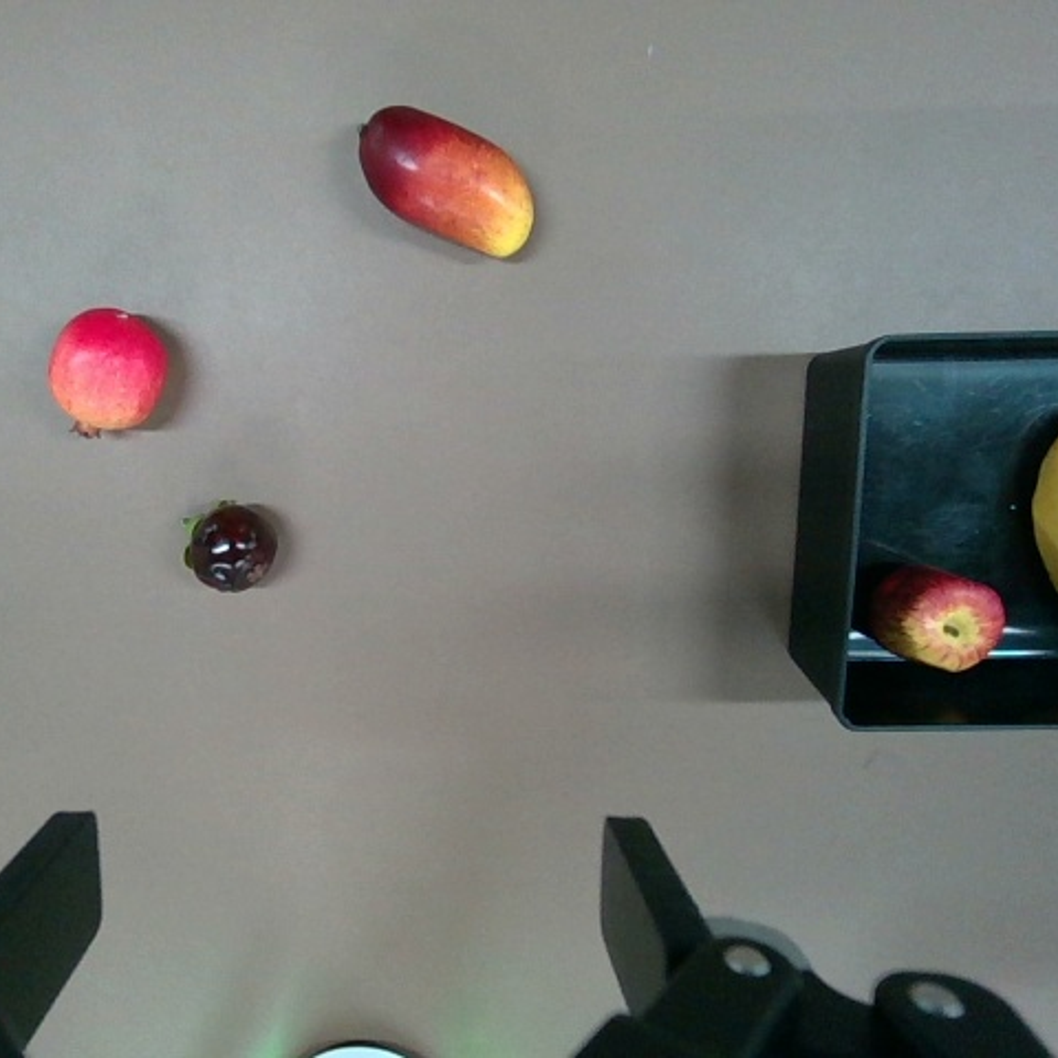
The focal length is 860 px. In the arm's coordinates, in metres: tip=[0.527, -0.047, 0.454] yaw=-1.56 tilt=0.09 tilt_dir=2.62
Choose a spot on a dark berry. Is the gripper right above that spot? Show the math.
Dark berry: pixel (232, 545)
Spot straight below the gripper: (418, 520)
Error right in the image ~ -0.124 m
Error up in the image ~ -0.009 m
Image right, in the arm's axes = (cos(yaw), sin(yaw)) = (cos(-1.56), sin(-1.56)) = (0.011, -1.000)
Image up, in the arm's axes = (-sin(yaw), cos(yaw)) = (1.000, 0.011)
Move = error right * image right + error up * image up = -0.124 * (0.011, -1.000) + (-0.009) * (1.000, 0.011) = (-0.010, 0.124) m
Goal = tip + move = (0.527, -0.047) + (-0.010, 0.124) = (0.517, 0.077) m
Length of the move = sqrt((-0.010)**2 + 0.124**2) = 0.124 m
Lined up (within 0.02 m)? 0.124 >= 0.02, so no
